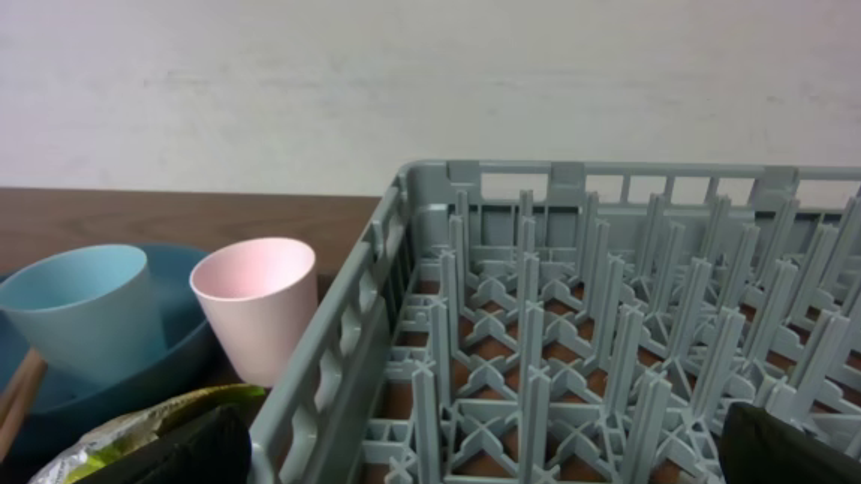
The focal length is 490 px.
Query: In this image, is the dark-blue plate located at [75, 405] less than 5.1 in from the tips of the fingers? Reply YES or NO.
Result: NO
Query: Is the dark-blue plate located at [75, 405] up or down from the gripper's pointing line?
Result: down
